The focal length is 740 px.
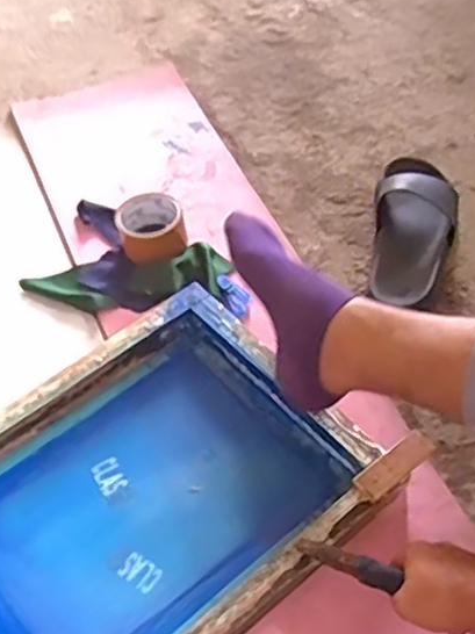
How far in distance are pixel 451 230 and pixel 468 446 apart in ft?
0.992

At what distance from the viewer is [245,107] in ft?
3.908

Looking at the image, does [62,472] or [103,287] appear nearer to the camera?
[62,472]

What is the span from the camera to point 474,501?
754 millimetres

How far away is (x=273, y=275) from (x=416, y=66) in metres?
0.617

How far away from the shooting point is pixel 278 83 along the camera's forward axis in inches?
48.34

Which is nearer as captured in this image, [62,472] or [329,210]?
[62,472]

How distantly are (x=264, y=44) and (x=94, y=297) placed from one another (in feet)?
1.964

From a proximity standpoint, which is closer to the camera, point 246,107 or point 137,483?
point 137,483

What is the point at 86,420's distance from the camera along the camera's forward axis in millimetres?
844

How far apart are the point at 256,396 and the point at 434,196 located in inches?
14.45

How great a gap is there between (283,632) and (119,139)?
0.764 metres

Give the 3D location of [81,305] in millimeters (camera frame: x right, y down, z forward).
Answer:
(-191, -11, 942)

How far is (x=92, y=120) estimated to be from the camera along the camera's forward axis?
1.177 meters

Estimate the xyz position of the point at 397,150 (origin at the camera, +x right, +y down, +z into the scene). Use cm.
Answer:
(23.9, -24.3, 110.5)

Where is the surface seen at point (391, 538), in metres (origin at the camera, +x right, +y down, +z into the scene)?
(0.153, 0.220, 0.705)

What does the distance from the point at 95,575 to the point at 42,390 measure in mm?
213

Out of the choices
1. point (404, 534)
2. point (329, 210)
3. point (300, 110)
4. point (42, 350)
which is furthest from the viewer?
point (300, 110)

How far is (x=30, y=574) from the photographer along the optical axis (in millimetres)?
743

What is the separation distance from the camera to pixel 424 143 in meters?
1.119

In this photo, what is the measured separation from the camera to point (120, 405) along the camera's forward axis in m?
0.856

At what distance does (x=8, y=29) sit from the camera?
4.544 ft

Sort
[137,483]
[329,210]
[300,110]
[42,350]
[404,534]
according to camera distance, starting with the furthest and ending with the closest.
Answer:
1. [300,110]
2. [329,210]
3. [42,350]
4. [137,483]
5. [404,534]
